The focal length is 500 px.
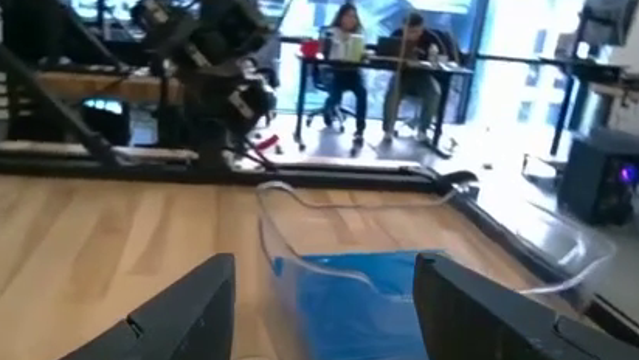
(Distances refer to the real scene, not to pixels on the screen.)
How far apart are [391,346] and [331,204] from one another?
363mm

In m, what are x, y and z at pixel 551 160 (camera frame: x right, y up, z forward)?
(1.823, 0.149, 4.110)

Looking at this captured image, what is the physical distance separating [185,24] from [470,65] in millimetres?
4429

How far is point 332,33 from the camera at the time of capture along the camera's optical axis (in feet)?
13.548

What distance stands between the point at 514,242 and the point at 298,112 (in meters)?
3.748

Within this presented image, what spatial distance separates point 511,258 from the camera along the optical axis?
618 mm

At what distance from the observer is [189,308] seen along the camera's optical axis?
0.254 ft

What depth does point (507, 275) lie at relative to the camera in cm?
57.2

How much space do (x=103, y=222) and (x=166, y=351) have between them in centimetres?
56.3

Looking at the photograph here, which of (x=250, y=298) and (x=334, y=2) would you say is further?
(x=334, y=2)

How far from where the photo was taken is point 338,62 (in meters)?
4.187

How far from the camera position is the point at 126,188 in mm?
691

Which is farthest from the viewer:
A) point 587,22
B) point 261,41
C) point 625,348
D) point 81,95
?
point 587,22

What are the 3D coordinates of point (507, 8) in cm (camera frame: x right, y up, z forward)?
(165.1, 150.7, 460.4)

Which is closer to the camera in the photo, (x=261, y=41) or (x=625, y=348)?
(x=625, y=348)

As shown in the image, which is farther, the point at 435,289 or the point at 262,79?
the point at 262,79

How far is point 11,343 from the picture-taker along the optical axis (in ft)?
1.169

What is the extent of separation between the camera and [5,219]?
555 mm

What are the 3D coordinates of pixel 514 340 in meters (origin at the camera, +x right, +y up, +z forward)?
(0.027, -0.022, 0.071)

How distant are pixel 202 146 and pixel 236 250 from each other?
24.7 centimetres

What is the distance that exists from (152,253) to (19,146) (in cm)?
39.7

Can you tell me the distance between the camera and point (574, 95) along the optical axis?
4201 mm

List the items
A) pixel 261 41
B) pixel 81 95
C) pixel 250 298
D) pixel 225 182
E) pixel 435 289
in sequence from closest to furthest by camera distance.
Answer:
pixel 435 289 → pixel 250 298 → pixel 261 41 → pixel 225 182 → pixel 81 95
